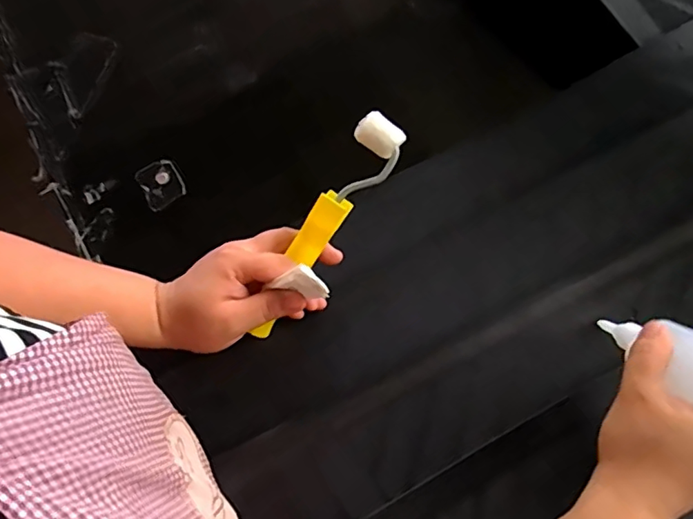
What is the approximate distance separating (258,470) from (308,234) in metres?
0.19

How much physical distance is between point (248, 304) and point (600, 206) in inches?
12.16

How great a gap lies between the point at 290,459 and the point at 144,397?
0.16m

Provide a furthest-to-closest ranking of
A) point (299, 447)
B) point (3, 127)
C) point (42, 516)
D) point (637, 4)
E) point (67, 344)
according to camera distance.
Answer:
point (3, 127), point (637, 4), point (299, 447), point (67, 344), point (42, 516)

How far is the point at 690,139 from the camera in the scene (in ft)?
1.47

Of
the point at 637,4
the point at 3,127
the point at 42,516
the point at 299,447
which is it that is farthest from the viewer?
the point at 3,127

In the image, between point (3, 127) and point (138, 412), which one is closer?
point (138, 412)

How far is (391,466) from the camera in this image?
0.42 m

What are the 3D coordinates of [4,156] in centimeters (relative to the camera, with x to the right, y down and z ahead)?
(-92.8, -28.0, 143.5)

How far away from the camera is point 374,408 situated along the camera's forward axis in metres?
0.43

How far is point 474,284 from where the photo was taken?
0.46 meters

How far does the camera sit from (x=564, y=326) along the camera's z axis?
1.475 ft

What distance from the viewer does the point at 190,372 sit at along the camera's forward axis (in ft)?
1.49

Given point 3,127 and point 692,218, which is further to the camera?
point 3,127

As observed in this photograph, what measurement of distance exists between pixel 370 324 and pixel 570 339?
169mm

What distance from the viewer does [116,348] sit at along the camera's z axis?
303 mm

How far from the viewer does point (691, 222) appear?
443 millimetres

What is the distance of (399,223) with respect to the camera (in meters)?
0.47

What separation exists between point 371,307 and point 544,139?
213mm

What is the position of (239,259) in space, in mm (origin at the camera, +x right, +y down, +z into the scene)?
(-81, 0, 400)

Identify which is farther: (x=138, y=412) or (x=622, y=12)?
(x=622, y=12)

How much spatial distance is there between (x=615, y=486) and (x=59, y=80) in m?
0.58

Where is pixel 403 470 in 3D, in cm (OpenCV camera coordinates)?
(4.5, 16.6, 41.5)
